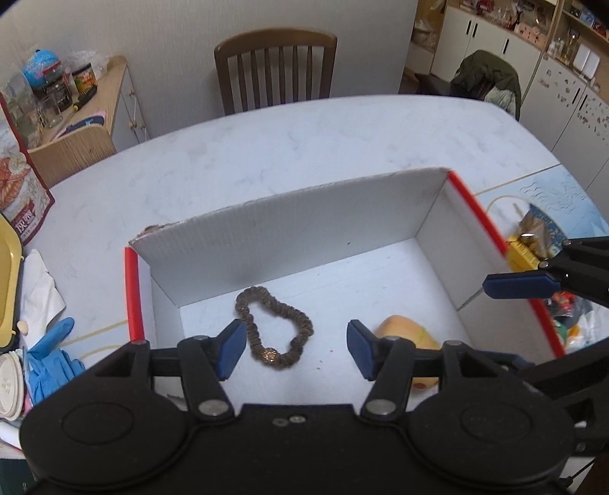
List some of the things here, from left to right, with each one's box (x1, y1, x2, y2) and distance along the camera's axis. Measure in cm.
1. white cabinet: [112, 94, 139, 152], 48.2 cm
2. white cardboard box: [126, 168, 555, 410], 30.0 cm
3. brown wooden chair: [214, 28, 337, 115], 73.5 cm
4. brown beaded bracelet: [235, 287, 314, 369], 22.5 cm
5. white cabinet: [405, 42, 434, 74], 209.4 cm
6. dark green jacket: [451, 50, 521, 120], 111.0 cm

